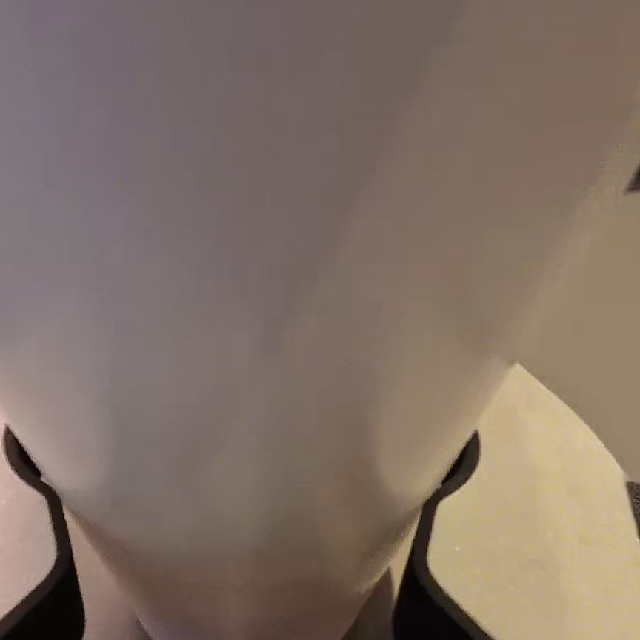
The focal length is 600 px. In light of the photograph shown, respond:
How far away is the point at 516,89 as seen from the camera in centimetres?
3.9

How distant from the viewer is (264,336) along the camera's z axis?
0.05 m

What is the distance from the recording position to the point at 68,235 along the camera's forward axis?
1.62 inches

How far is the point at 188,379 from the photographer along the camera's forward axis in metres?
0.05

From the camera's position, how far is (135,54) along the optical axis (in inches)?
1.29

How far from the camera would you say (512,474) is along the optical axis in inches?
3.53

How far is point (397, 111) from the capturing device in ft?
0.12
